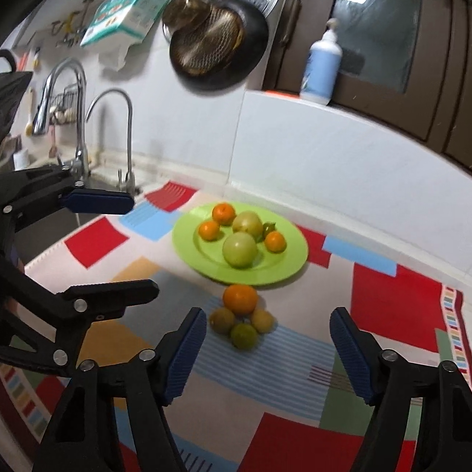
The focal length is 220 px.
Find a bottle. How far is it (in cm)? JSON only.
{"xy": [322, 61], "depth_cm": 28.2}
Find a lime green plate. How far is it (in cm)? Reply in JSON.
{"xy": [203, 255], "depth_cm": 31.3}
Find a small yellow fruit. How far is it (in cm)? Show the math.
Location: (261, 319)
Endpoints: (253, 311), (271, 330)
Span in pixels = √((271 - 253)² + (330 - 311)²) = 26 px
Real span ≈ 2.9 cm
Distance = focal length × real span / span in pixels = 220 × 2.9 / 26 = 24.5 cm
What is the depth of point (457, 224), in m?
0.332
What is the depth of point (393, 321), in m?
0.295
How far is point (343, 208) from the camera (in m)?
0.412
